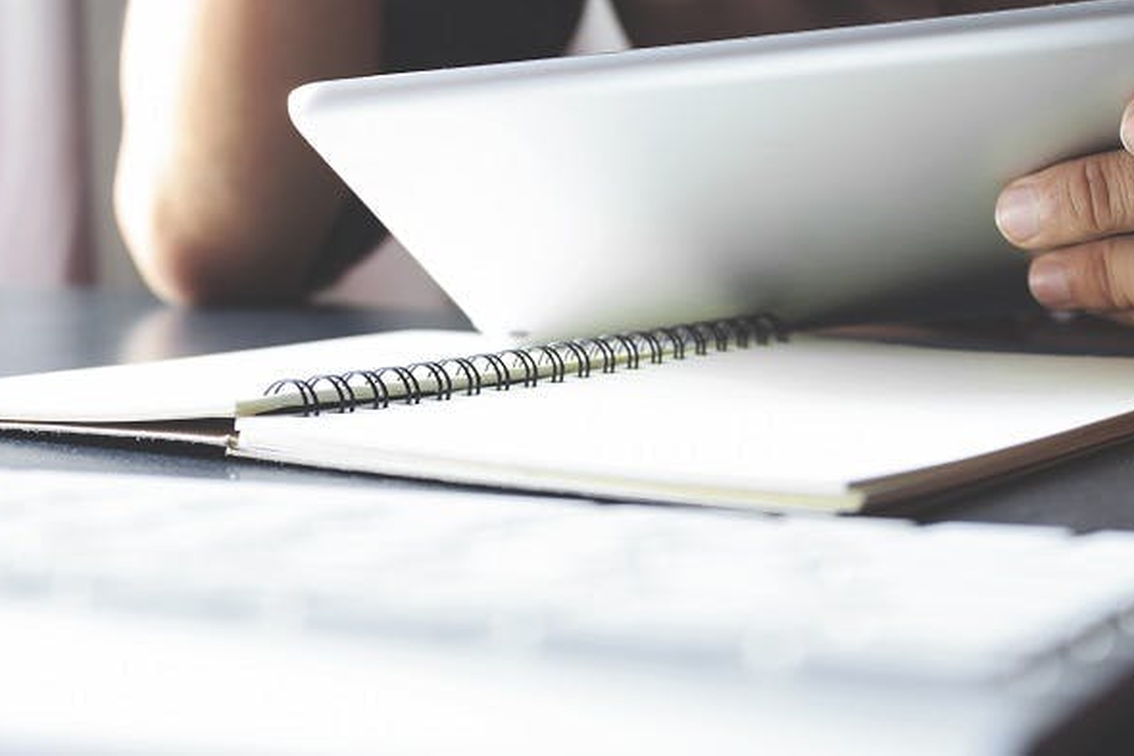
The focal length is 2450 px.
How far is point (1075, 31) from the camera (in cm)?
50.8
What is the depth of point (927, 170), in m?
0.56
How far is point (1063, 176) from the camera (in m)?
0.57
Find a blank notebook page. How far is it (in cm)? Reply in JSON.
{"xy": [752, 414], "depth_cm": 50.4}
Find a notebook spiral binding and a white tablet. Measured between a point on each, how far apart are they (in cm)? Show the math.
Notebook spiral binding: at (523, 364), depth ~ 54.7 cm
White tablet: at (758, 162), depth ~ 55.7 cm
Difference across the image ~ 6.9 cm
Depth difference = 55.7 - 54.7 = 1.0 cm
Total distance = sqrt(difference across the image**2 + depth difference**2) = sqrt(6.9**2 + 1.0**2) = 7.0 cm
